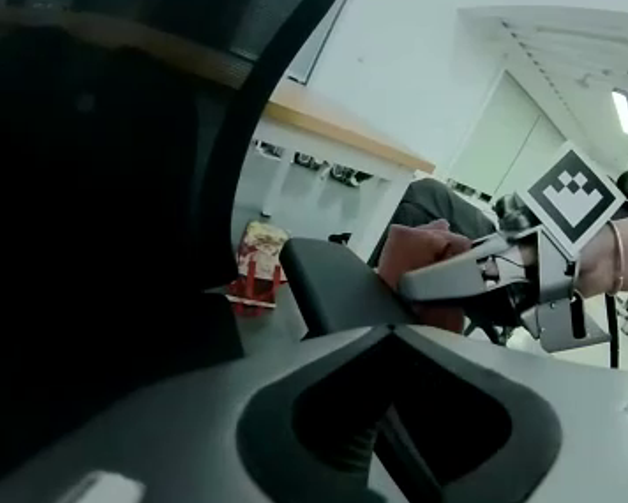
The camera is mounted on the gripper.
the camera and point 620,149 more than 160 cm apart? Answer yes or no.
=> yes
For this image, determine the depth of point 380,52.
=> 221 cm, roughly.
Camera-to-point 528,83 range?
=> Somewhere near 265 cm.
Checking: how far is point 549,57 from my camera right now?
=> Maybe 198 cm.
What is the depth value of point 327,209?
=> That's 198 cm.
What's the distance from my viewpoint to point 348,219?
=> Approximately 196 cm.
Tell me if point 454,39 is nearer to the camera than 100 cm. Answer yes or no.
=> no
